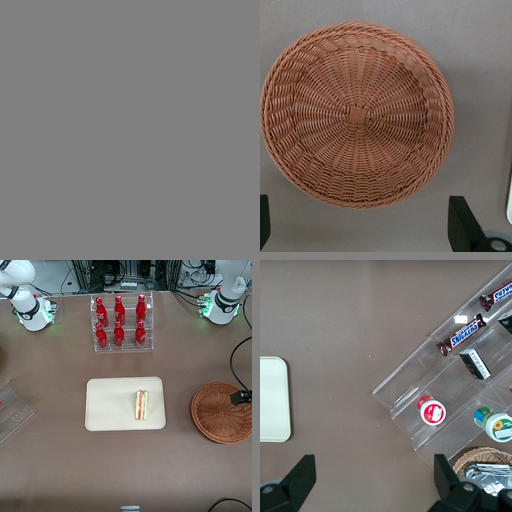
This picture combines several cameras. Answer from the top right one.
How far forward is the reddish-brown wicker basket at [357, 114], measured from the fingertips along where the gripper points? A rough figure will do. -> 33 centimeters
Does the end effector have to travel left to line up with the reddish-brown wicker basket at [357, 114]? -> Yes
